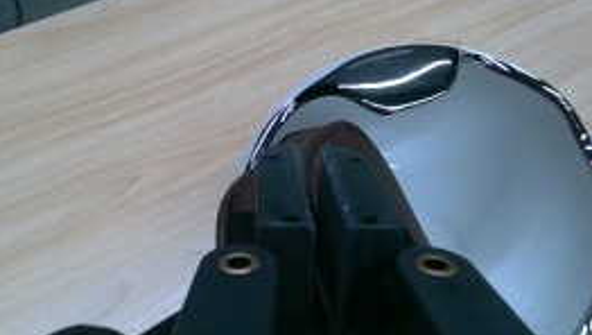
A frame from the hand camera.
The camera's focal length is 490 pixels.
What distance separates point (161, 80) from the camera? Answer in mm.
The depth of point (161, 80) is 327 mm.
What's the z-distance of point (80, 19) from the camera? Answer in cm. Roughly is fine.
Looking through the camera, point (80, 19) is about 36 cm away.
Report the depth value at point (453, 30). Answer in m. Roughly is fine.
Point (453, 30) appears at a camera distance of 0.35 m.
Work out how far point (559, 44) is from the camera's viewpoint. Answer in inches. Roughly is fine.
The camera is separated from point (559, 44) by 13 in.
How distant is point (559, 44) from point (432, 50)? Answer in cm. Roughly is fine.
Straight-line distance, point (432, 50) to point (559, 44): 22 cm.
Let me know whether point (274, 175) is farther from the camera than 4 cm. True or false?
True
